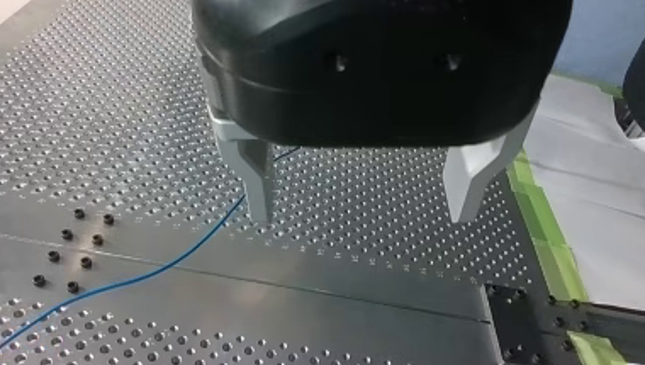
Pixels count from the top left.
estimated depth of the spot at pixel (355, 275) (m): 0.557
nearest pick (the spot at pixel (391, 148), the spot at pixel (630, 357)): spot at pixel (630, 357)
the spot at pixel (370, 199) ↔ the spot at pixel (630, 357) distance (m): 0.336
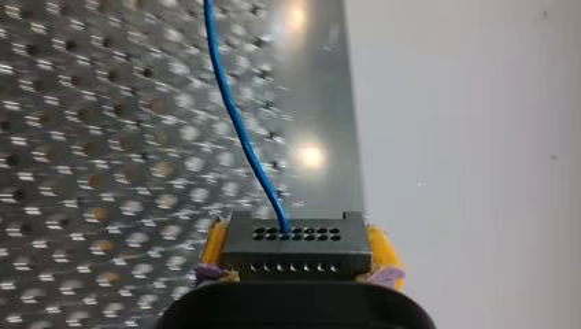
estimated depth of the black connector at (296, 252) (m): 0.112
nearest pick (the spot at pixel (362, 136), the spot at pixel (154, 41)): spot at pixel (154, 41)
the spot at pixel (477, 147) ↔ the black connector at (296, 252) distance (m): 0.254
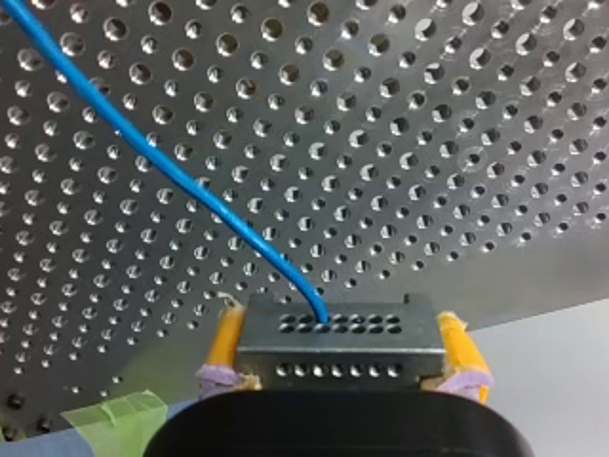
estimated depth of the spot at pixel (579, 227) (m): 0.308
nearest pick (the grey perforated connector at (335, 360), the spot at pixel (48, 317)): grey perforated connector at (335, 360)
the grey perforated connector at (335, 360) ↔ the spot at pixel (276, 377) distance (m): 0.013
